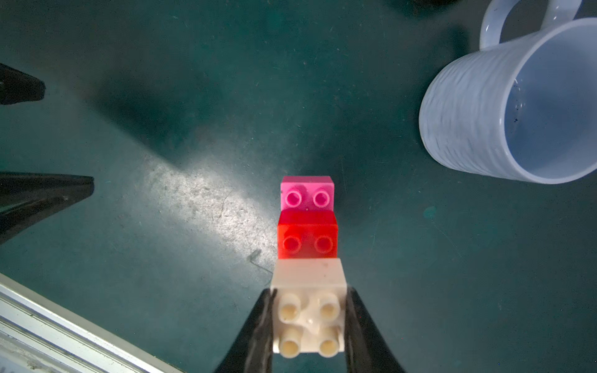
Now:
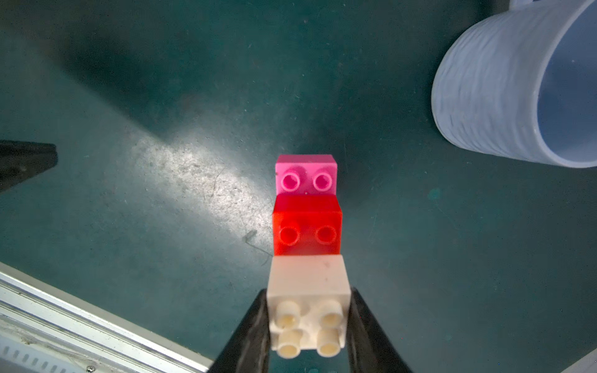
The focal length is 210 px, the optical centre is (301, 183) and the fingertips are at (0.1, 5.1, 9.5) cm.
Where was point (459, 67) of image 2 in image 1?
[440, 98]
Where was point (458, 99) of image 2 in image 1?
[441, 126]
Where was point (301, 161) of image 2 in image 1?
[303, 181]
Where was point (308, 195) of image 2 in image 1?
[309, 210]
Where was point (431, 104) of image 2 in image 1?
[419, 130]
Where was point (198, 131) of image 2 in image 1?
[210, 157]
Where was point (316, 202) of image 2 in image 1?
[316, 216]
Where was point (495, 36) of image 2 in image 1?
[467, 72]
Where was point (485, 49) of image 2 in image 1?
[460, 83]
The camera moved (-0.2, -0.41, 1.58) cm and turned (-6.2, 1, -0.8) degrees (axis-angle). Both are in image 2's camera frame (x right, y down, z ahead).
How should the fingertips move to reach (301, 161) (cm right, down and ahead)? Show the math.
In image 1: (303, 181)
Lens distortion: small
Corrected for the turn = (303, 181) rotated by (6.2, -1, 0.8) degrees = (300, 158)
Disparity in y = 158 - 161 = -3 px, too small to triangulate
Depth ≈ 11.2 cm
Right of the camera = (x - centre x) × depth / focal length = (301 - 301) × 11.2 / 210 = 0.0 cm
Down from the camera = (y - centre y) × depth / focal length = (161 - 183) × 11.2 / 210 = -1.2 cm
Offset = (right, down, depth) - fingertips = (0.0, -1.2, 11.2) - (0.1, 5.1, 9.5) = (-0.1, -6.3, 1.7) cm
If I closed now, would that point be between the fingertips? no
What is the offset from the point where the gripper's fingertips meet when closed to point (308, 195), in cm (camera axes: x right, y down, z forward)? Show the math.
In image 1: (309, 210)
Lens distortion: small
Corrected for the turn = (309, 210) rotated by (6.2, -1, 0.8) degrees = (305, 187)
Disparity in y = 187 - 195 = -8 px, too small to triangulate
Depth ≈ 11.2 cm
Right of the camera = (x - centre x) × depth / focal length = (308 - 301) × 11.2 / 210 = 0.4 cm
Down from the camera = (y - centre y) × depth / focal length = (195 - 183) × 11.2 / 210 = 0.6 cm
Offset = (right, down, depth) - fingertips = (0.4, 0.6, 11.2) - (0.1, 5.1, 9.5) = (0.3, -4.5, 1.7) cm
If I closed now, would that point be between the fingertips? no
